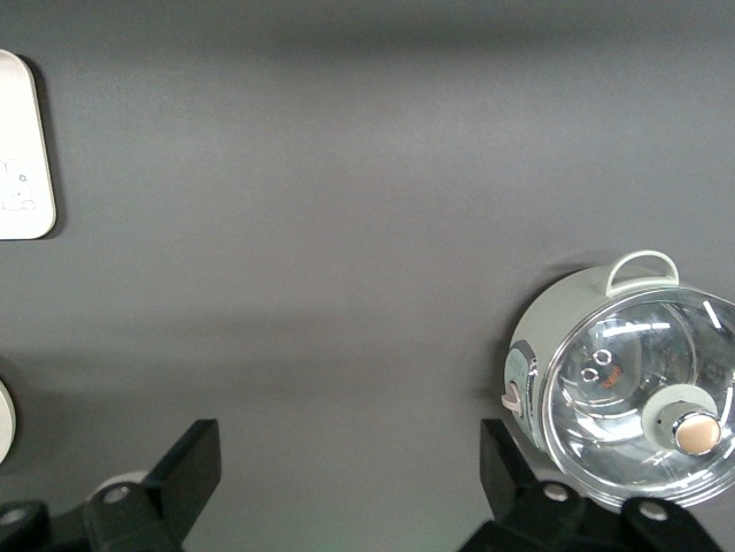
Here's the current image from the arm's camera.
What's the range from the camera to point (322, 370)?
58.7 centimetres

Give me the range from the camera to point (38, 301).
58.0 centimetres

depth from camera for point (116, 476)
62.6 centimetres

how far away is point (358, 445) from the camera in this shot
60.6 centimetres

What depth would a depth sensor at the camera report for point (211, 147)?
53.6 centimetres

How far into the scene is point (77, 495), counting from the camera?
63.3 centimetres

